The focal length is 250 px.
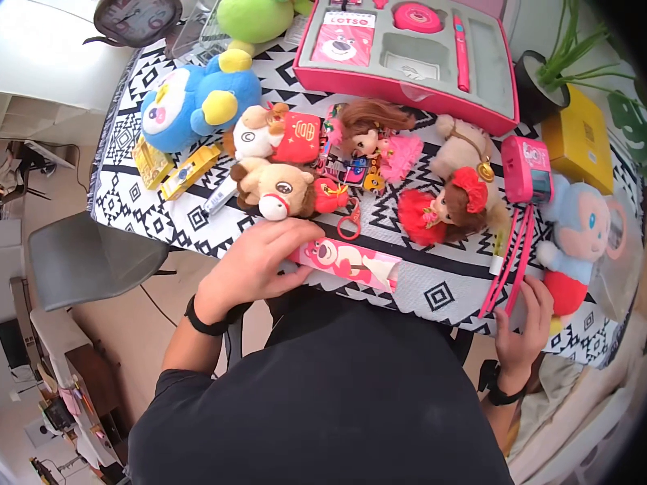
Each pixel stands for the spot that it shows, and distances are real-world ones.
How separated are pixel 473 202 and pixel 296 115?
0.824 feet

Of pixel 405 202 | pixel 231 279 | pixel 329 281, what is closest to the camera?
pixel 231 279

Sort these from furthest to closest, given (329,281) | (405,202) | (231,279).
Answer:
(329,281), (405,202), (231,279)

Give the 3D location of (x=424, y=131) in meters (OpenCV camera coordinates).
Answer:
(0.150, -0.160, 0.318)

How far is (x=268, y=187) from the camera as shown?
290 millimetres

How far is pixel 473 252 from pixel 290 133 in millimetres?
307

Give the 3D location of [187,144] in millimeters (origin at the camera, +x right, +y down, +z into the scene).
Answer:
(-216, -161, 337)

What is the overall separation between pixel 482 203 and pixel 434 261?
122 millimetres

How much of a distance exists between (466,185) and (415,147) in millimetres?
79

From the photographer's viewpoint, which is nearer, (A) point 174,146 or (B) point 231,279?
(B) point 231,279

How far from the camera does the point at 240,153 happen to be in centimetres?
30.9

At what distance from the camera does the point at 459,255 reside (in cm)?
32.4

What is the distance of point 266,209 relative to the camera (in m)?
0.296

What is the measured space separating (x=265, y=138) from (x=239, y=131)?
4.0 cm

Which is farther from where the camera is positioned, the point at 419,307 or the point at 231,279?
the point at 419,307

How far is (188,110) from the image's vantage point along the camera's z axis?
0.292 m

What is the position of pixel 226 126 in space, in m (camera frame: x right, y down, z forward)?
(-0.137, -0.171, 0.314)

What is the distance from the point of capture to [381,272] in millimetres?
282

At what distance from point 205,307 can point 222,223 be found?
0.145 m

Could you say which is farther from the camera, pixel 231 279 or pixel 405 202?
pixel 405 202

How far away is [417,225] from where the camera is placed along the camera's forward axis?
1.010 ft

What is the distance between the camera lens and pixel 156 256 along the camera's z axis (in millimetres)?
742

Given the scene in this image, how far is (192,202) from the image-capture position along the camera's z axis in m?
0.391
